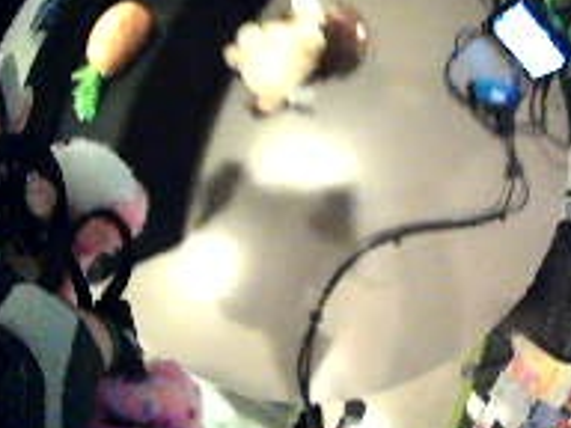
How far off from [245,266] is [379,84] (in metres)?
0.265

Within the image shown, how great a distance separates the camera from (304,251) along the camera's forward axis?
274 mm

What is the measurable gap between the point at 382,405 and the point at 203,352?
150.9 cm

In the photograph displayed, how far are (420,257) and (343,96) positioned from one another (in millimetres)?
215

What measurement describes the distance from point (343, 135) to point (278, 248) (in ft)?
0.481

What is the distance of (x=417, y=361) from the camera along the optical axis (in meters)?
0.278

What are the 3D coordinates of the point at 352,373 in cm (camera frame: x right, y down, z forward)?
(8.2, 22.8, 28.9)

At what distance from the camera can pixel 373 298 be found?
0.273m

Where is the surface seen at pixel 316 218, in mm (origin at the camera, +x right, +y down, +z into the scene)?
(34, 5, 269)

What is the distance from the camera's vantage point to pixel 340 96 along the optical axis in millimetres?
252

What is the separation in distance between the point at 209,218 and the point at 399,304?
0.836 feet

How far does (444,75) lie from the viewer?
0.232 metres

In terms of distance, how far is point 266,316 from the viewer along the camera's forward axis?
28.5 cm

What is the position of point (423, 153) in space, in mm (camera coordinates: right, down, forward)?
(160, -73, 248)

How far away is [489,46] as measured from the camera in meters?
0.212

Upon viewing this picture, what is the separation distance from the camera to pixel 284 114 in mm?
260

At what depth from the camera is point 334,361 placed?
0.289 metres

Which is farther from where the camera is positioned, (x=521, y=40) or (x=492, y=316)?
(x=492, y=316)

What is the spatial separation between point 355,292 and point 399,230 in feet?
0.303
